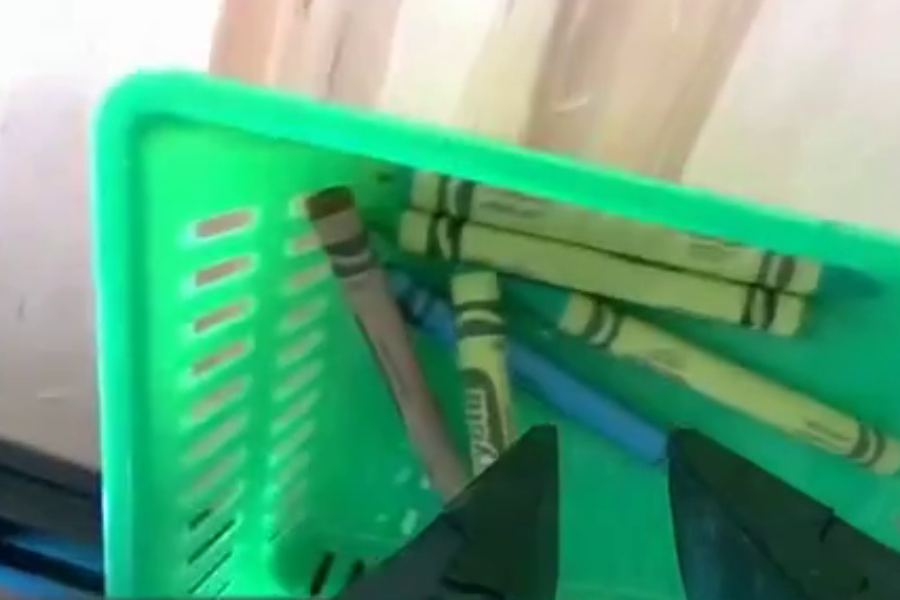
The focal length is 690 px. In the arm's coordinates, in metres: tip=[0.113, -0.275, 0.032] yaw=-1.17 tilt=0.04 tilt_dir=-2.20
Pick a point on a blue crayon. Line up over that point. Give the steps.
Blue crayon: at (611, 419)
Spot straight below the gripper: (600, 371)
Offset right in the image ≈ 0.002 m
Offset up in the image ≈ -0.008 m
Image right, in the arm's axes = (cos(yaw), sin(yaw)) = (cos(-1.17), sin(-1.17)) = (0.390, -0.921)
Image up, in the arm's axes = (-sin(yaw), cos(yaw)) = (0.921, 0.390)
Move = offset right · image right + offset up · image up = 0.002 · (0.390, -0.921) + (-0.008) · (0.921, 0.390) = (-0.007, -0.005) m
New position = tip + move = (0.113, -0.275) + (-0.007, -0.005) = (0.106, -0.280) m
Length of the move = √((-0.007)² + (-0.005)²) = 0.009 m
Lined up already (within 0.02 m)? 0.009 < 0.02, so yes
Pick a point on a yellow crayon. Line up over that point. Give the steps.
Yellow crayon: at (666, 250)
Spot straight below the gripper: (600, 371)
Offset right in the image ≈ 0.011 m
Offset up in the image ≈ 0.027 m
Image right, in the arm's axes = (cos(yaw), sin(yaw)) = (cos(-1.17), sin(-1.17)) = (0.390, -0.921)
Image up, in the arm's axes = (-sin(yaw), cos(yaw)) = (0.921, 0.390)
Move = offset right · image right + offset up · image up = 0.011 · (0.390, -0.921) + 0.027 · (0.921, 0.390) = (0.029, 0.000) m
New position = tip + move = (0.113, -0.275) + (0.029, 0.000) = (0.142, -0.275) m
Length of the move = √(0.029² + 0.000²) = 0.029 m
Lined up already (within 0.02 m)? 0.029 ≥ 0.02, so no
